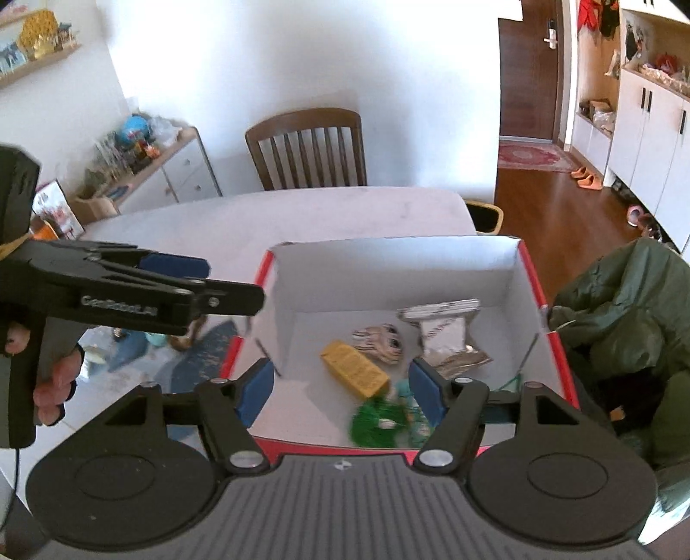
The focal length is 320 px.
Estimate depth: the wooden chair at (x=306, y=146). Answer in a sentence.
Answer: It's about 1.18 meters away.
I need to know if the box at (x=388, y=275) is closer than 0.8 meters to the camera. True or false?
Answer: true
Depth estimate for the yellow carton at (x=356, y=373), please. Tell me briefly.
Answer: Roughly 0.32 meters.
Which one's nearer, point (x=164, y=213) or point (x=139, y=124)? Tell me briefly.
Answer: Looks like point (x=164, y=213).
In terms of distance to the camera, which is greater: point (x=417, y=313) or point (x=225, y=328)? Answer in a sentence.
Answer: Point (x=225, y=328) is further.
